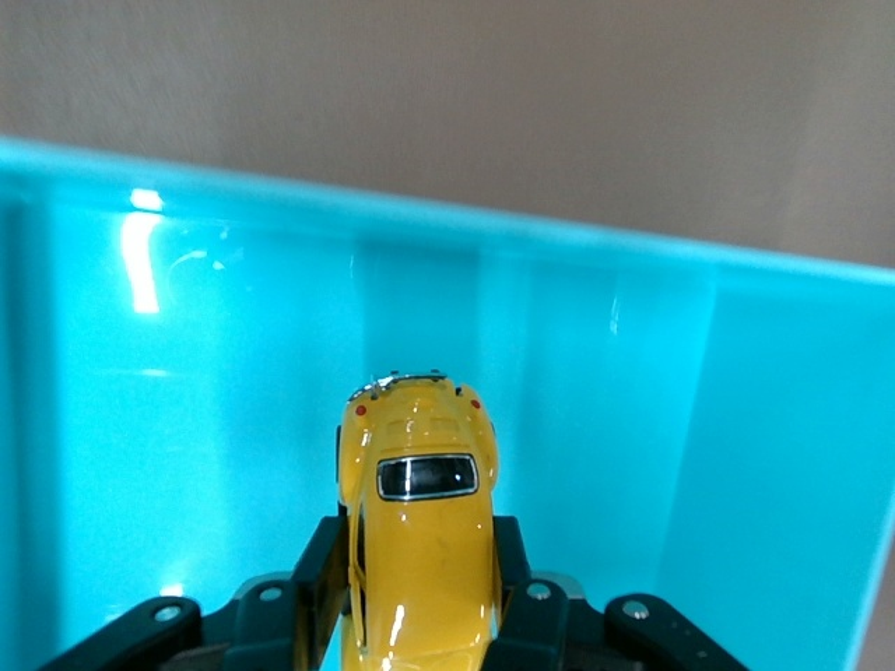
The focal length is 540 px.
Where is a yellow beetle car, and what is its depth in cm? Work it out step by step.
Position in the image: (417, 450)
Endpoints: (349, 522), (492, 521)
Apparent size = √((492 − 349)² + (522 − 521)²) = 143 px
Actual size ≈ 3.7 cm
Distance = focal length × actual size / apparent size = 540 × 3.7 / 143 = 14.0 cm
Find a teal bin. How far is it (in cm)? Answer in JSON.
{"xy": [688, 397], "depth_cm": 28.0}
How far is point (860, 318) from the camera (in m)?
0.208
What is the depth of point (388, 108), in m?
0.208
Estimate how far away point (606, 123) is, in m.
0.239
